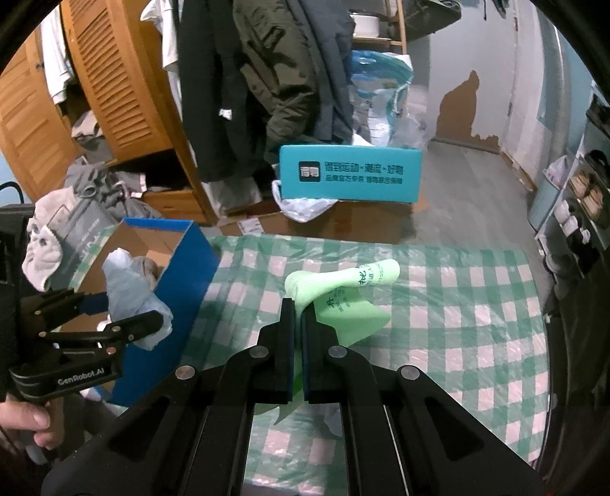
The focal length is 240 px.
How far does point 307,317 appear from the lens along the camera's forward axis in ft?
0.35

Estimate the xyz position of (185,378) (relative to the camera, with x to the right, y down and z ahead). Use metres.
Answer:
(-0.037, 0.044, 0.063)

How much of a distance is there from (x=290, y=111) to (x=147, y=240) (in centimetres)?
43.5

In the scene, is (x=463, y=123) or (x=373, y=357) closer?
(x=373, y=357)

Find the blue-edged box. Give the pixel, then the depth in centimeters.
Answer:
(191, 263), 34.9 centimeters

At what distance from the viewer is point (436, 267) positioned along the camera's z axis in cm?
34.7

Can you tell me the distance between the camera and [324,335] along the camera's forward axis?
0.307ft

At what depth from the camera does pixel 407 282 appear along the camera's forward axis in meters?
0.35

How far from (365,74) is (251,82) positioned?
0.30 metres

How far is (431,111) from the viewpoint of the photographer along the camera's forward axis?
1.18 metres

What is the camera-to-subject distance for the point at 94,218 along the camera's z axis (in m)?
0.58

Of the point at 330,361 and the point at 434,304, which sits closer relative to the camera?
the point at 330,361

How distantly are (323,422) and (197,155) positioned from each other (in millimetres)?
708

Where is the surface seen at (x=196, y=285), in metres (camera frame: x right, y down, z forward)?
(-0.165, 0.065, 0.365)

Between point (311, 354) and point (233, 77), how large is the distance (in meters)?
0.65

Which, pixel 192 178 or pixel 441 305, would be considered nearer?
pixel 441 305

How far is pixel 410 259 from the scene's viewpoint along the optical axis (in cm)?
36.3

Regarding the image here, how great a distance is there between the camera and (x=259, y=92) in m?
0.53
